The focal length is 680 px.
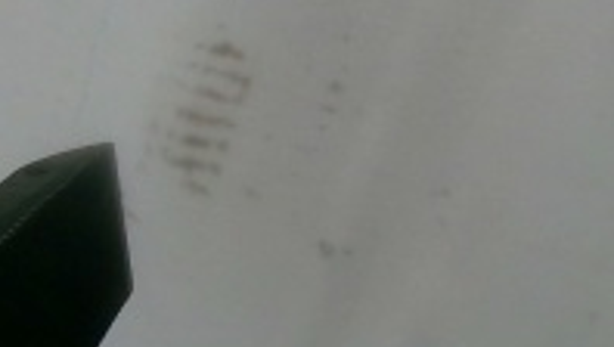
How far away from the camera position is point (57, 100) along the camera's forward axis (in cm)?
33.5

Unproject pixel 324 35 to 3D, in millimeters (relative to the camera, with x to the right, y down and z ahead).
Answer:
(8, -63, 308)

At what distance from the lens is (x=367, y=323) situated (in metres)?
0.31

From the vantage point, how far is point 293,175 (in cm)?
31.4

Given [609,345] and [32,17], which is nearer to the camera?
[609,345]

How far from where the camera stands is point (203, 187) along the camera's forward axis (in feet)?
1.06

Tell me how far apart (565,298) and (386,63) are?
0.436 feet

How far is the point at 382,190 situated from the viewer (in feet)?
1.01

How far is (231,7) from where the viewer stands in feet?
1.04

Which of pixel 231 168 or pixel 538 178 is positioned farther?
pixel 231 168

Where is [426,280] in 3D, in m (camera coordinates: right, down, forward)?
(0.055, 0.049, 0.305)

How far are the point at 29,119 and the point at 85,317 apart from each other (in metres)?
0.28

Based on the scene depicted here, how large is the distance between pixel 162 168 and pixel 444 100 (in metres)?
0.14

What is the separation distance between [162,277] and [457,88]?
6.50 inches

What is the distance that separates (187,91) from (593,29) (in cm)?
18.7

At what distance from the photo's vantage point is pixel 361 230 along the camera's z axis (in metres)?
0.31

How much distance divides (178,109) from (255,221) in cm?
6.4

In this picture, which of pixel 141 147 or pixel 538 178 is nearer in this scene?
pixel 538 178

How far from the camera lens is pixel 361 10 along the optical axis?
0.30m

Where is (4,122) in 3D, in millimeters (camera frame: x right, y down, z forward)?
(-148, -25, 341)

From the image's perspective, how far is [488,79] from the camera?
0.29 m
